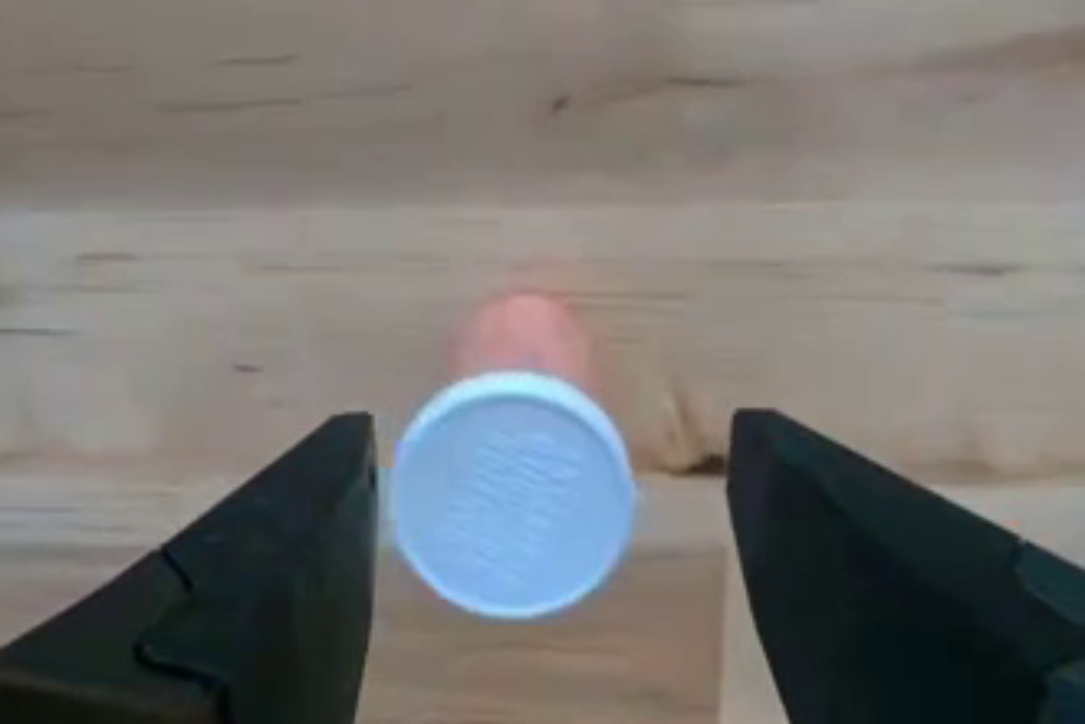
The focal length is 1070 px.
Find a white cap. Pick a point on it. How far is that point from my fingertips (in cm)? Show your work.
Where the fingertips would meet: pixel (570, 451), depth ≈ 10.9 cm
White cap: pixel (514, 485), depth ≈ 11.0 cm
Forward = object depth − fingertip depth = 11.0 − 10.9 = 0.1 cm
Right of the fingertips ≈ -0.6 cm
Down from the fingertips ≈ 0.4 cm
Distance = √(forward² + right² + down²) = √(0.1² + (-0.6)² + 0.4²) = 0.7 cm
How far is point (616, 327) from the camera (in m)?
0.176
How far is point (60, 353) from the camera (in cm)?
18.3
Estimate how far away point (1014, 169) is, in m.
0.168
